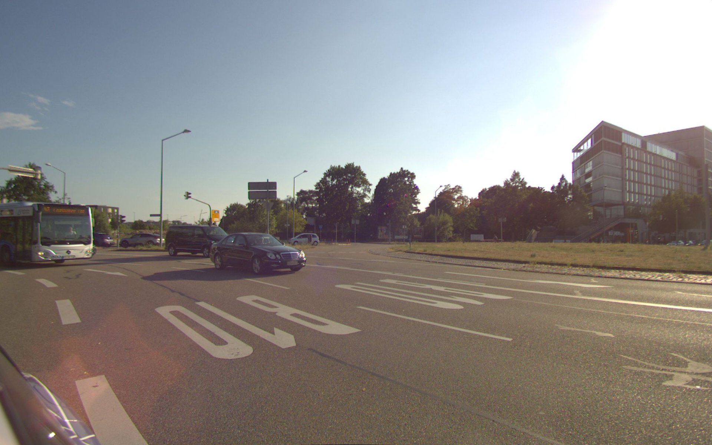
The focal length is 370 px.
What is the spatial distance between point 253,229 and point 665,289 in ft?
176

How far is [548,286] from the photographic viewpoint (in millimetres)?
9760

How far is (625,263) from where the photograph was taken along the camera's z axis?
45.3 ft

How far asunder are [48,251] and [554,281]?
70.3ft

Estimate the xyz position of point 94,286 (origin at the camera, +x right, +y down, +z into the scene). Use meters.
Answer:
(-7.37, 1.83, 10.64)

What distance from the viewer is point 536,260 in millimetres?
15375

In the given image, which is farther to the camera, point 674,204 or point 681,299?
point 674,204

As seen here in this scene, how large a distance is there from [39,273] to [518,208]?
64.7m

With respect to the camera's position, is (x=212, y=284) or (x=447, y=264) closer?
(x=212, y=284)

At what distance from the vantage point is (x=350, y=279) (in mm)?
11435

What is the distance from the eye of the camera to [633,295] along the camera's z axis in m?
8.24

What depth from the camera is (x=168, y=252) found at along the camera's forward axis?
2440 cm

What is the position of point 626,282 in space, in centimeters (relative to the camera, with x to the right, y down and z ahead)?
(775, 166, 1038)

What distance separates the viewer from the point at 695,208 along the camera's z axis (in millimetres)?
77984

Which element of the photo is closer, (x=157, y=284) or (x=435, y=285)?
(x=435, y=285)

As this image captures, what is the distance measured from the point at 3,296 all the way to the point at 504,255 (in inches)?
780

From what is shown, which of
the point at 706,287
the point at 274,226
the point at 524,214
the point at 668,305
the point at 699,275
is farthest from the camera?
the point at 524,214

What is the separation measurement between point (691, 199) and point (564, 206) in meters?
37.4

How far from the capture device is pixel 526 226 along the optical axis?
214ft

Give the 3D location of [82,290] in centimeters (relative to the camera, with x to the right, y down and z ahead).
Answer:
(-720, 180, 994)

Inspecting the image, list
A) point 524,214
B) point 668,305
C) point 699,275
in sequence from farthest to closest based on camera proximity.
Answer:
point 524,214, point 699,275, point 668,305

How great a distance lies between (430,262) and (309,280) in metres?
7.59

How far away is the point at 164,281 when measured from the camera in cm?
1187
